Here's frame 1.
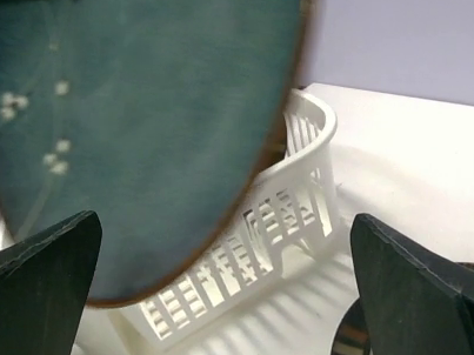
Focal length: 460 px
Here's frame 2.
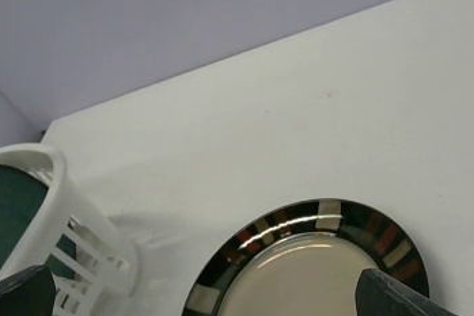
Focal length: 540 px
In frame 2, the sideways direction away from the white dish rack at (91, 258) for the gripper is right.
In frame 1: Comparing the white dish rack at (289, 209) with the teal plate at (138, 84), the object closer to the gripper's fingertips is the teal plate.
